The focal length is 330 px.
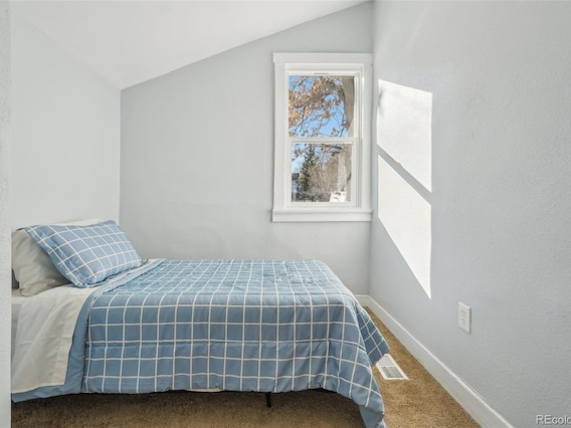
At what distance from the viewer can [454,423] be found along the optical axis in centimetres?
147

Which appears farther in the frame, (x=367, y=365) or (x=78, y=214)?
(x=78, y=214)

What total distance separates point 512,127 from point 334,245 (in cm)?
190

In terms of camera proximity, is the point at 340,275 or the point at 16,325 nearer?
the point at 16,325

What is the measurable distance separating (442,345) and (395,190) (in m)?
1.11

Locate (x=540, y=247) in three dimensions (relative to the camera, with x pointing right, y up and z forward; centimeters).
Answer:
(90, -12, 118)

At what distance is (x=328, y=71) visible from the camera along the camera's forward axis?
306 cm

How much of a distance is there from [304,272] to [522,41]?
150cm

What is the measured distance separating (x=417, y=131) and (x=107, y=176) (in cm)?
242

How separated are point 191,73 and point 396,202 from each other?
2106 millimetres

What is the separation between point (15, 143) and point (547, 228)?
248 centimetres

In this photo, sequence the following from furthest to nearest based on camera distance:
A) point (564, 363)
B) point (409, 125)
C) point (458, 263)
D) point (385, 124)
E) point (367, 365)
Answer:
point (385, 124) → point (409, 125) → point (458, 263) → point (367, 365) → point (564, 363)

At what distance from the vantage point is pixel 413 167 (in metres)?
2.15

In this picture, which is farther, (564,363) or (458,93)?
(458,93)

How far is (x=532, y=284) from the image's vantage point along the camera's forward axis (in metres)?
1.21

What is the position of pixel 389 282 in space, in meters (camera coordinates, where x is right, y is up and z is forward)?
(0.81, -0.54, 2.57)

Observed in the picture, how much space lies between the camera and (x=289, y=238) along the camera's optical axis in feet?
9.96

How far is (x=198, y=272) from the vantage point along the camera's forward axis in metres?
2.06

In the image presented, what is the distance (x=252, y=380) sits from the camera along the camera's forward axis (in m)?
1.44

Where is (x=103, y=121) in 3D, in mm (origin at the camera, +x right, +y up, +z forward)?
(-1476, 752, 2629)

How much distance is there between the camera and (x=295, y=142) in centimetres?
310

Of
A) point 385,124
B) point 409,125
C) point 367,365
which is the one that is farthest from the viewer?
point 385,124

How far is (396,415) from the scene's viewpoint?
1527mm
